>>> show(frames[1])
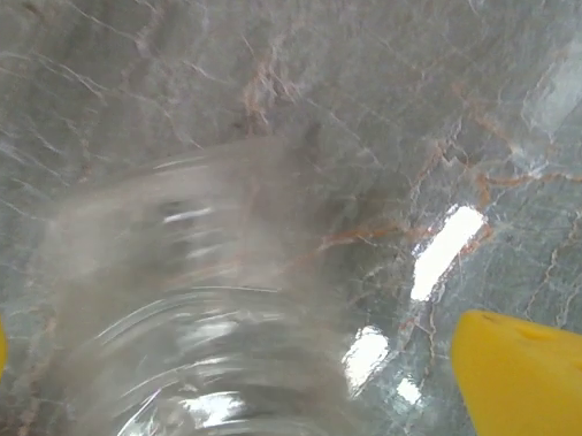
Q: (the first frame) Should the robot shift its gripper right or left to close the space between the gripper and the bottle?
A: left
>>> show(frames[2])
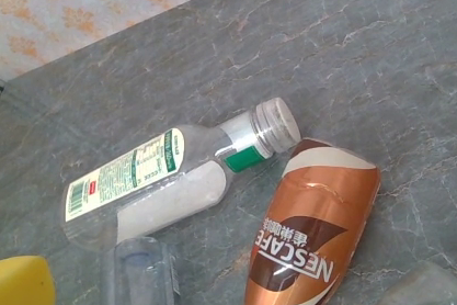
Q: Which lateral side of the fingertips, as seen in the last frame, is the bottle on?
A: right
